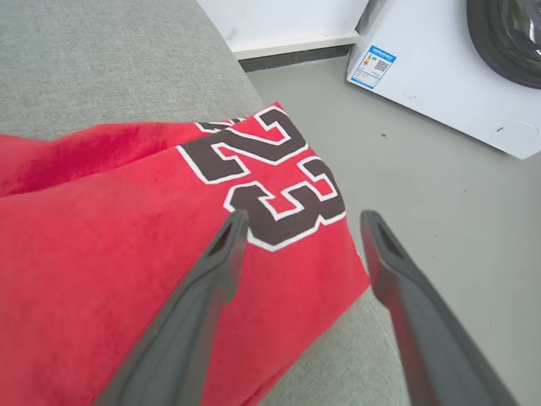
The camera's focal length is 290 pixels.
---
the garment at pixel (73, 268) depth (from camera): 11 cm
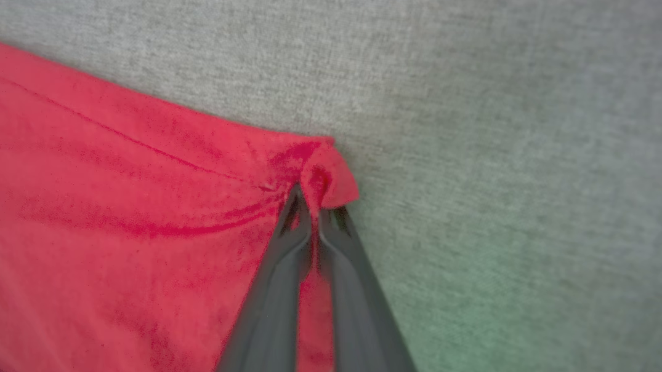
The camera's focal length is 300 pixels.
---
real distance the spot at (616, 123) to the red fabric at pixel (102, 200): 16 cm
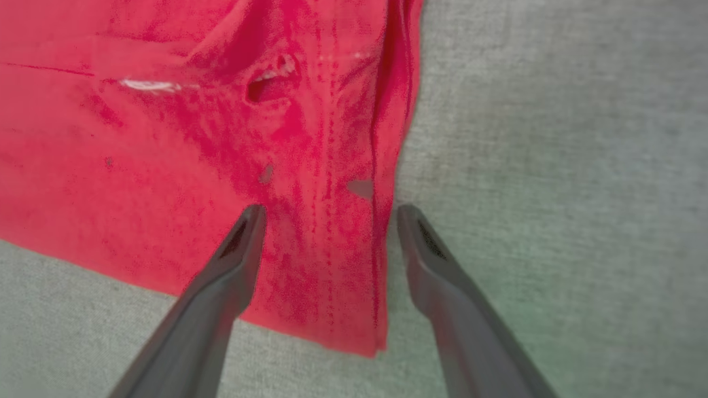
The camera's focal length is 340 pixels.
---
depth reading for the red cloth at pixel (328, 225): 11 cm
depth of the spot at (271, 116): 11 cm
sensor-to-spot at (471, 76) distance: 10 cm
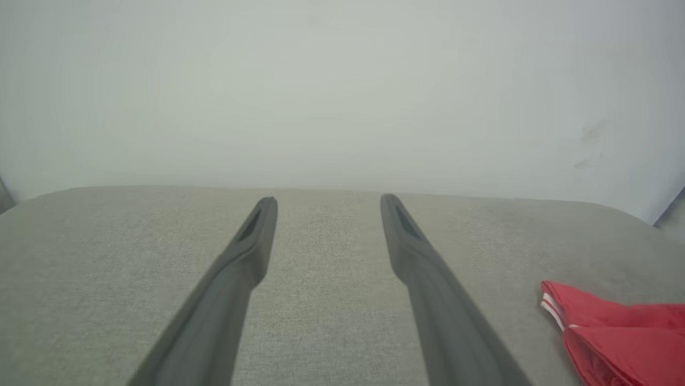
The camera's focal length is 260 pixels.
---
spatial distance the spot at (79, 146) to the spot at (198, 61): 32 cm
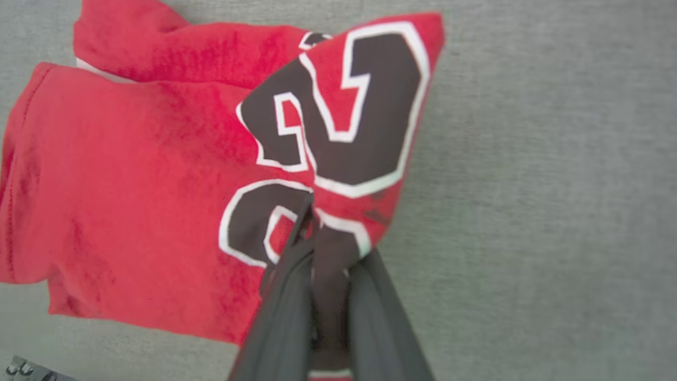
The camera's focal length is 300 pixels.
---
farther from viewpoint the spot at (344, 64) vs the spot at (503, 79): the spot at (503, 79)
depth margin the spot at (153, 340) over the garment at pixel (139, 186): 6 cm
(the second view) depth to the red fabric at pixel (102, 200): 11 cm
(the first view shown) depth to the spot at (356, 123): 75 cm
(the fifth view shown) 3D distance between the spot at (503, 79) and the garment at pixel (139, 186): 17 cm
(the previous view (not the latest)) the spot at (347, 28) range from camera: 48 cm
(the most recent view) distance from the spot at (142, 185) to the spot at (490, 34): 17 cm
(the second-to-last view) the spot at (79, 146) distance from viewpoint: 52 cm
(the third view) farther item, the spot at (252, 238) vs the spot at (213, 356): the spot at (252, 238)
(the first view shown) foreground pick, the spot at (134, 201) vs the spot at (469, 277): the spot at (134, 201)
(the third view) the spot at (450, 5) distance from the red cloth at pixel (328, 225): 8 cm
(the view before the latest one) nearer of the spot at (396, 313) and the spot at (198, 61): the spot at (396, 313)
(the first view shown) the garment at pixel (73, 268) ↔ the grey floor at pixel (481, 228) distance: 88 cm
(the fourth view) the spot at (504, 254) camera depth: 33 cm
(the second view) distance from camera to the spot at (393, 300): 9 cm
